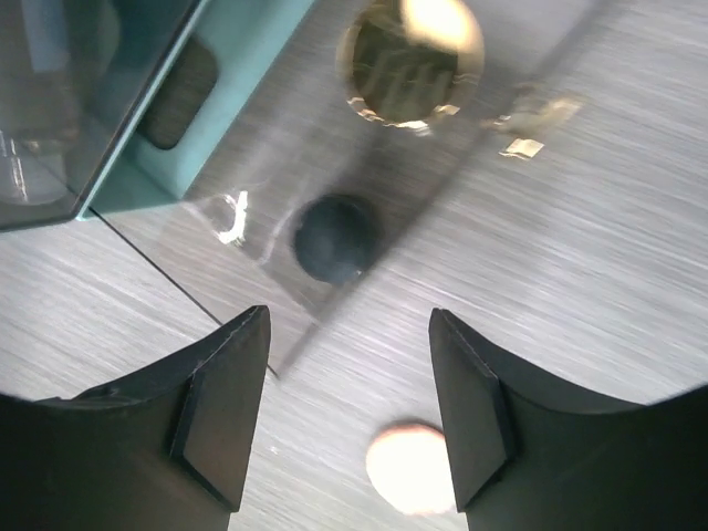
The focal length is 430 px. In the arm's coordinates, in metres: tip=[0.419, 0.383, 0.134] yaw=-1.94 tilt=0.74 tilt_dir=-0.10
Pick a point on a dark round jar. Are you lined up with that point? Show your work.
Dark round jar: at (335, 238)
Going straight down, the gripper lands at: (395, 264)
Offset right in the picture ≈ -0.026 m
Offset up in the picture ≈ 0.019 m
Picture right, in the arm's axes = (cos(yaw), sin(yaw)) = (cos(-1.94), sin(-1.94)) = (-0.361, -0.933)
Picture up, in the arm's axes = (-sin(yaw), cos(yaw)) = (0.933, -0.361)
Move = offset right × picture right + offset up × picture up = -0.026 × (-0.361, -0.933) + 0.019 × (0.933, -0.361) = (0.027, 0.017) m
New position = tip + move = (0.419, 0.383) + (0.027, 0.017) = (0.446, 0.400) m
Distance to move = √(0.027² + 0.017²) = 0.032 m
Lined up (within 0.02 m)? 0.032 ≥ 0.02, so no
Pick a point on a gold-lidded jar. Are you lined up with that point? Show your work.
Gold-lidded jar: at (412, 55)
Going straight down, the gripper lands at: (395, 264)
Offset right in the picture ≈ 0.014 m
Offset up in the picture ≈ 0.096 m
Picture right, in the arm's axes = (cos(yaw), sin(yaw)) = (cos(-1.94), sin(-1.94)) = (-0.361, -0.933)
Picture up, in the arm's axes = (-sin(yaw), cos(yaw)) = (0.933, -0.361)
Move = offset right × picture right + offset up × picture up = 0.014 × (-0.361, -0.933) + 0.096 × (0.933, -0.361) = (0.085, -0.048) m
New position = tip + move = (0.419, 0.383) + (0.085, -0.048) = (0.504, 0.335) m
Distance to move = √(0.085² + (-0.048)²) = 0.098 m
Lined up (within 0.02 m)? 0.098 ≥ 0.02, so no
